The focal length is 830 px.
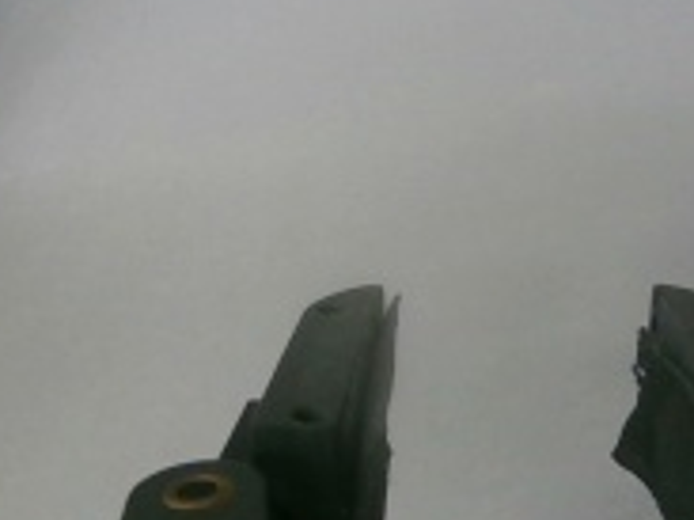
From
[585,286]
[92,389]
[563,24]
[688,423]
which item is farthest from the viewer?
[92,389]

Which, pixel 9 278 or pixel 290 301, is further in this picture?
pixel 9 278

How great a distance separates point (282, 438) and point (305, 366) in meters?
0.013

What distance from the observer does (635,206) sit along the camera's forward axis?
16.1 centimetres

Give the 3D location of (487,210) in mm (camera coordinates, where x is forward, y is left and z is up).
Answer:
(179, -31, 11)

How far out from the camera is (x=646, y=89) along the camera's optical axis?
0.568 ft

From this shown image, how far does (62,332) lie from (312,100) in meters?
0.091

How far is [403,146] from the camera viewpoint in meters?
0.201

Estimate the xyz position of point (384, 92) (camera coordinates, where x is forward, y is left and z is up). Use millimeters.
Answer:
(212, -10, 42)

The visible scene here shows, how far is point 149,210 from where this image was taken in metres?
0.236

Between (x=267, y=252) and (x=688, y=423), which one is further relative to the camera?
(x=267, y=252)

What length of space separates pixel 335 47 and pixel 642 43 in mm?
86

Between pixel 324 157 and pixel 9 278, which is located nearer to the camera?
pixel 324 157

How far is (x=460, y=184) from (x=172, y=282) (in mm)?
80

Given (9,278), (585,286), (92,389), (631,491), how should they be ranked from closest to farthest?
(631,491) < (585,286) < (92,389) < (9,278)

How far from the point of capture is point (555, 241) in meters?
0.167

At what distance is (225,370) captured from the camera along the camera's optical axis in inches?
7.67

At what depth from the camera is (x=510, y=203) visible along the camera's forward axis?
0.581ft

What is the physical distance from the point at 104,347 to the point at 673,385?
165 millimetres

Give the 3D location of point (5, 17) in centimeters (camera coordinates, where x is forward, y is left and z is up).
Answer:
(33.3, 12.8, 9.2)

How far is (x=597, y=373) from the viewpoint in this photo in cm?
14.9

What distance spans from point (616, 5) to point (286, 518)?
156 millimetres

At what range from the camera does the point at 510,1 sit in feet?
0.674
